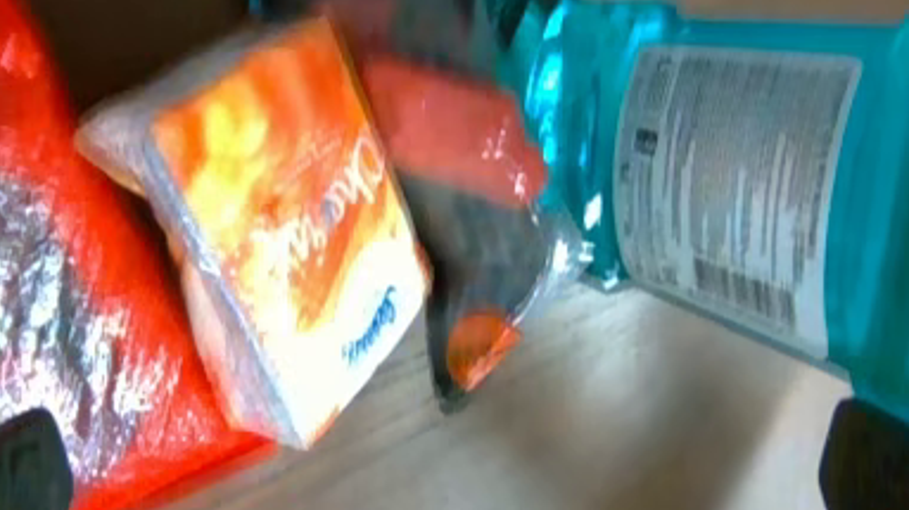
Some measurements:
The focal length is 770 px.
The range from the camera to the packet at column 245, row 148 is 5.5 inches.
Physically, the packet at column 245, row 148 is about 3.0 inches in length.
